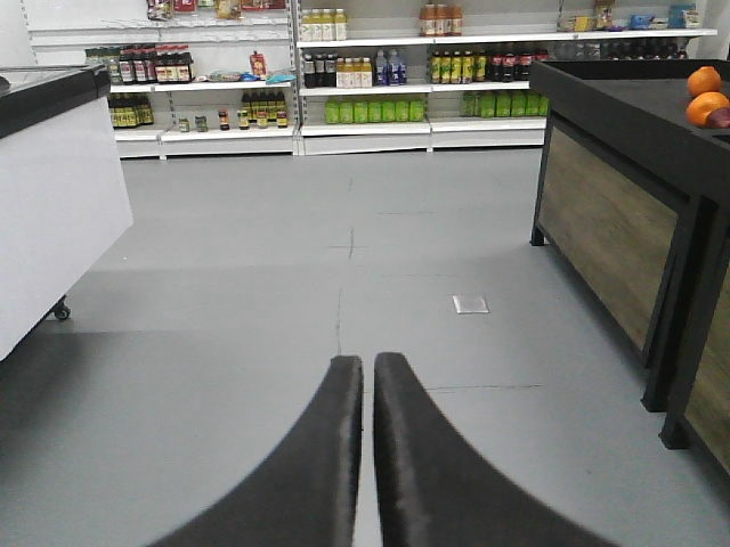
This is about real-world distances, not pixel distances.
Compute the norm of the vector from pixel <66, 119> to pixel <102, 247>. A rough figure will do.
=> 0.4 m or so.
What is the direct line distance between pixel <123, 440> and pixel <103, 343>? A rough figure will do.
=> Approximately 0.5 m.
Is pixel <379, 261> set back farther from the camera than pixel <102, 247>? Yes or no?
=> Yes.
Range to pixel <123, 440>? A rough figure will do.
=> It's about 1.5 m away.
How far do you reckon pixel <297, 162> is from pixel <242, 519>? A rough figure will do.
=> About 3.8 m apart.
